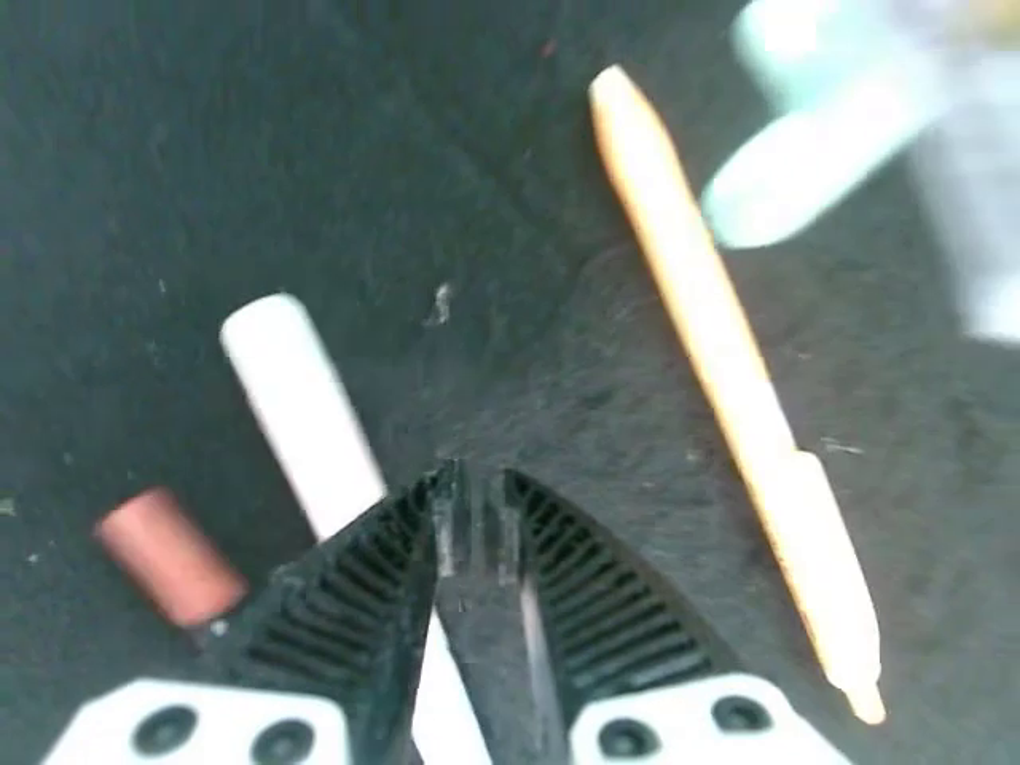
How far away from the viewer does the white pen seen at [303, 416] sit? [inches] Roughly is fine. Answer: about 6 inches
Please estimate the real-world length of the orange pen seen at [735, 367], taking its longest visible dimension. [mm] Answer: about 162 millimeters
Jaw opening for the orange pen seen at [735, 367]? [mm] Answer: about 15 millimeters
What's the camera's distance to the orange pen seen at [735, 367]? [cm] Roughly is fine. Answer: about 16 centimeters
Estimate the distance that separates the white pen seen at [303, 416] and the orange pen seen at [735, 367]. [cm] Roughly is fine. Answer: about 9 centimeters
